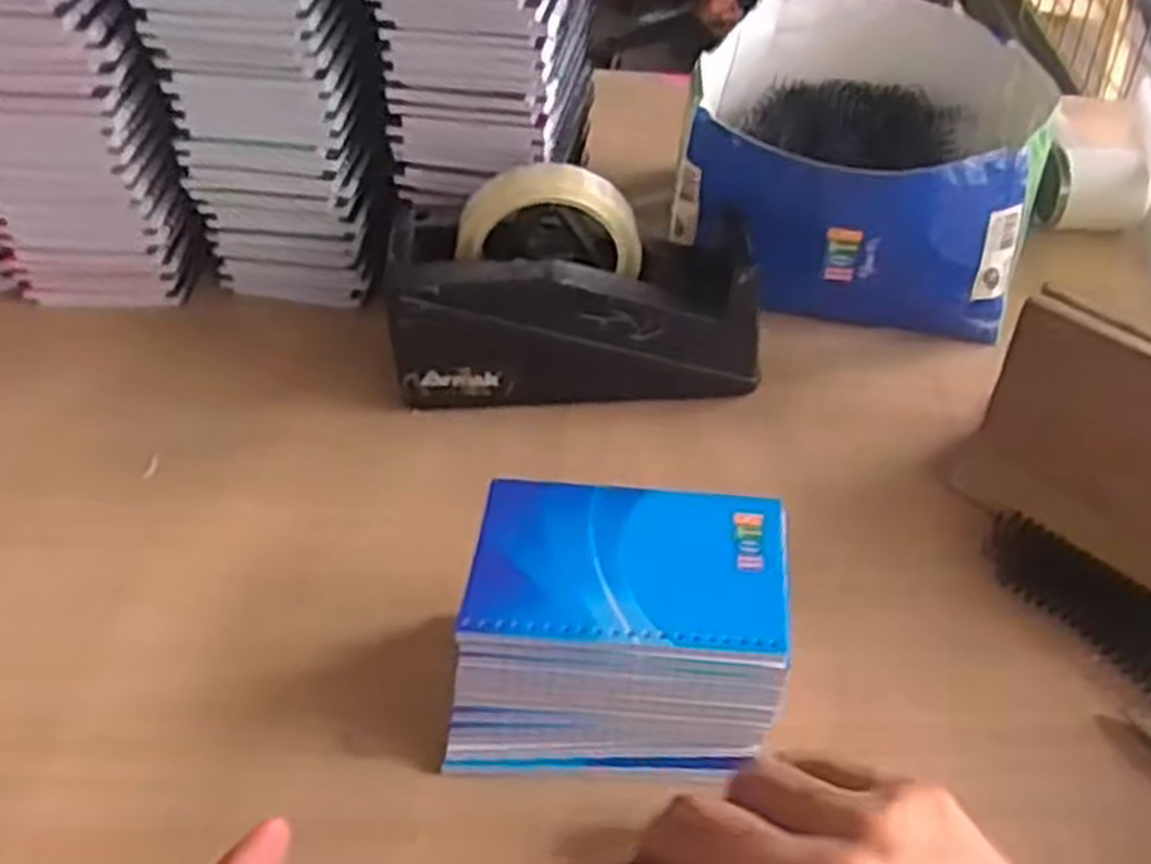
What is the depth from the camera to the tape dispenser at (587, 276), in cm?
59.4
